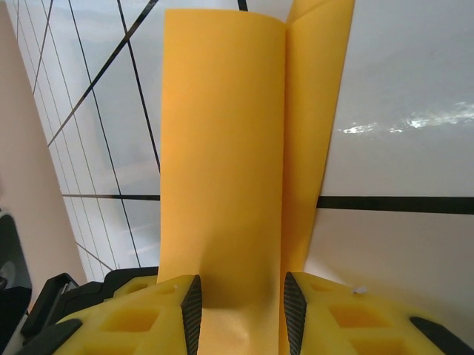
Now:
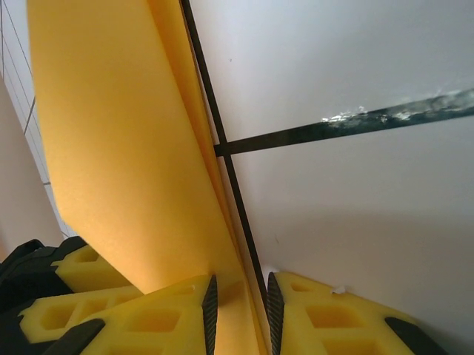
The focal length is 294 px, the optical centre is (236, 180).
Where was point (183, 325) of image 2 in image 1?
on the gripper
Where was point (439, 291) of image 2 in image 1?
out of view
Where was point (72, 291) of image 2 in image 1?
hidden
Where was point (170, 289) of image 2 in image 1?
on the gripper
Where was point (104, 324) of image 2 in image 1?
on the gripper
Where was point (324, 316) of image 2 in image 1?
on the gripper
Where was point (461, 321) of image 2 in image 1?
out of view
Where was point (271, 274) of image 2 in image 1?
on the gripper
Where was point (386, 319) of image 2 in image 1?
on the gripper
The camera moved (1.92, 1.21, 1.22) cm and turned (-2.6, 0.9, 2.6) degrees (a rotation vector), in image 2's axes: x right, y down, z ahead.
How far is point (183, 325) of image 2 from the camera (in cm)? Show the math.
Match in image 1: it moves with the camera, so can't triangulate
Depth: about 6.1 cm
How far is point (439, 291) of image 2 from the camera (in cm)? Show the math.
Match in image 1: out of view, so can't triangulate
Depth: about 5.7 cm
